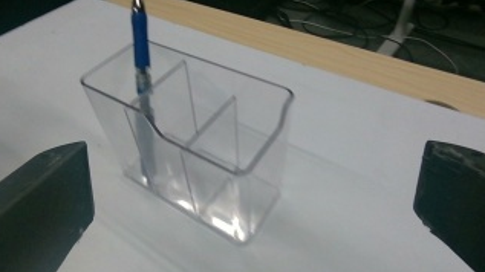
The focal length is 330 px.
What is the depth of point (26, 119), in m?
0.34
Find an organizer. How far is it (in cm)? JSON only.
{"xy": [192, 155], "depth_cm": 18.3}
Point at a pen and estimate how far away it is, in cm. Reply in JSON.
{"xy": [139, 17], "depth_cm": 23.0}
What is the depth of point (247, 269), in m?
0.22
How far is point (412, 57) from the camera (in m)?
1.42
